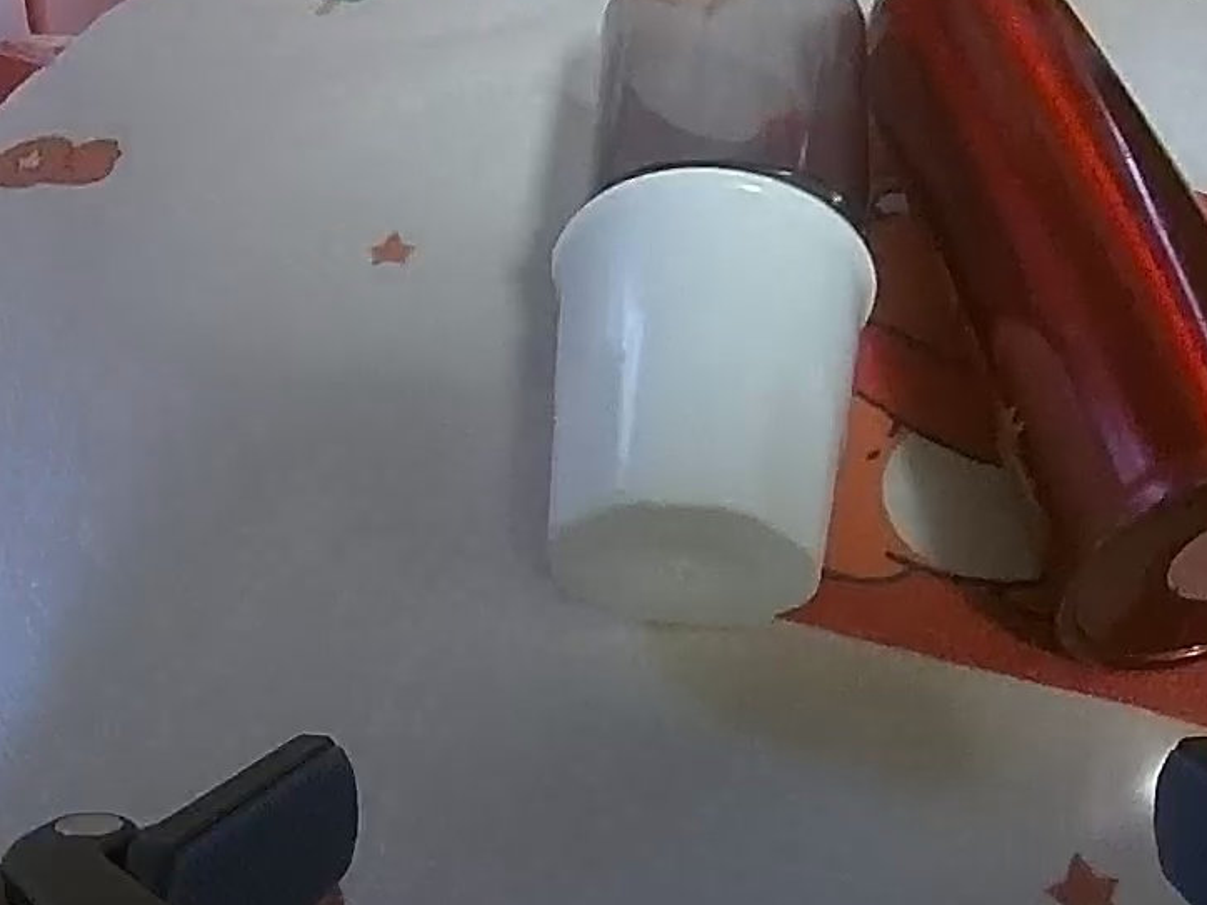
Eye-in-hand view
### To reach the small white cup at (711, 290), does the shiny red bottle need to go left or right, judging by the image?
left

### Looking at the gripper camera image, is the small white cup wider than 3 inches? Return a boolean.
False

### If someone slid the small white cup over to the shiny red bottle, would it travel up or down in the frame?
down

